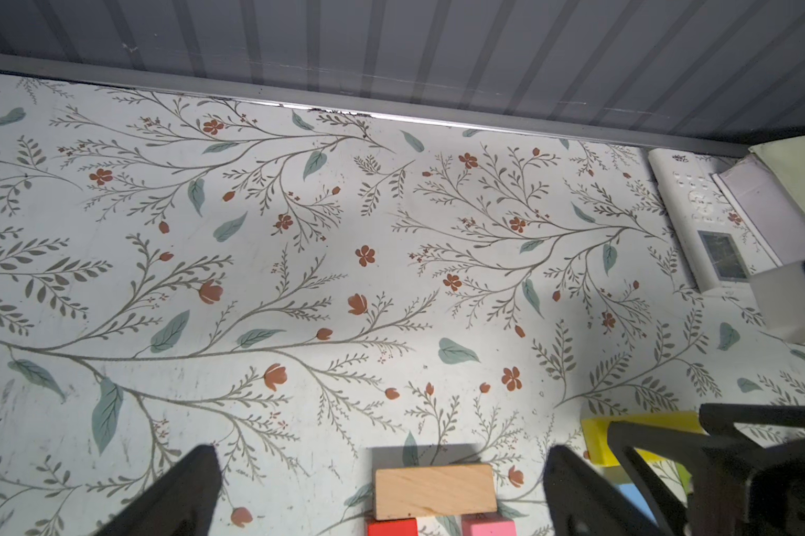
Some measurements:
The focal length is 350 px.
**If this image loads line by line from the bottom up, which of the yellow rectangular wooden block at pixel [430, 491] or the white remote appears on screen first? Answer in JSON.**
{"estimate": "the yellow rectangular wooden block"}

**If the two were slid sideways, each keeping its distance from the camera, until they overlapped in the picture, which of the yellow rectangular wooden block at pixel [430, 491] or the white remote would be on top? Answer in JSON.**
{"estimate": "the yellow rectangular wooden block"}

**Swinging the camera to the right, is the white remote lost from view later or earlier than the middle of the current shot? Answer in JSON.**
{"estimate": "later"}

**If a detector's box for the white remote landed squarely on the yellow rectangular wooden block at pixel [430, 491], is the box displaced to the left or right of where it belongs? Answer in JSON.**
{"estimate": "left"}

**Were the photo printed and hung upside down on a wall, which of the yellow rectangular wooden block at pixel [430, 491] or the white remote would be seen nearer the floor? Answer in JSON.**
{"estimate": "the white remote"}

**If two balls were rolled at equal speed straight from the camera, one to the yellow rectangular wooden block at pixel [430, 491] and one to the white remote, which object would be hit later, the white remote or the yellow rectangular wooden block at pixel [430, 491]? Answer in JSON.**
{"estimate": "the white remote"}

